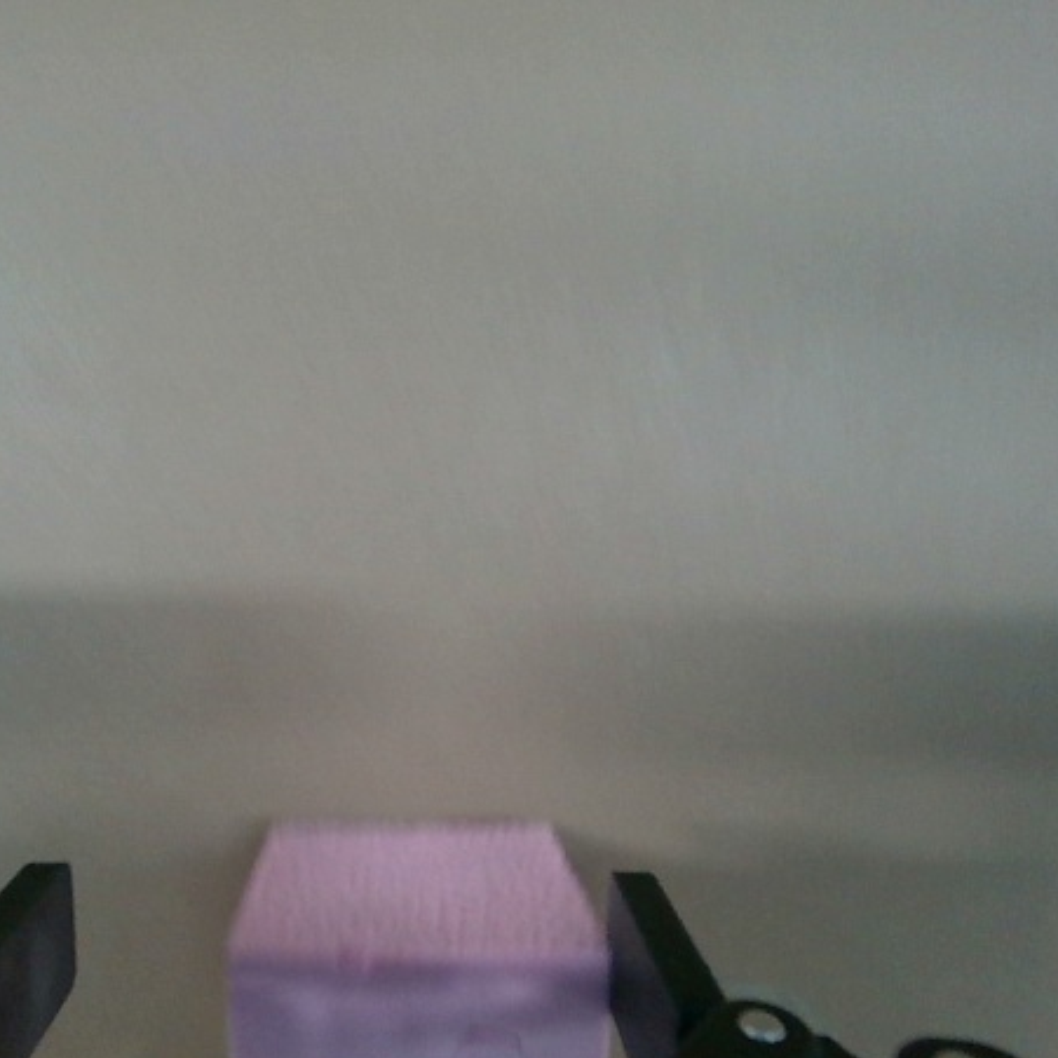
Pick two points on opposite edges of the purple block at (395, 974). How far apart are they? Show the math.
Real span ~ 6.1 cm
Opposite edges: (231, 974), (606, 974)
Apparent span = 606 - 231 = 375 px
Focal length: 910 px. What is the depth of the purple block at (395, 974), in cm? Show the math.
Depth = focal length * real span / apparent span = 910 * 6.1 / 375 = 14.8 cm
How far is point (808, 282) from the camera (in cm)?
18.9
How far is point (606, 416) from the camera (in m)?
0.191
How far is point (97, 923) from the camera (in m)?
0.200
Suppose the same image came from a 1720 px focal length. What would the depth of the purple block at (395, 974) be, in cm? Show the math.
Depth = focal length * real span / apparent span = 1720 * 6.1 / 375 = 28.0 cm
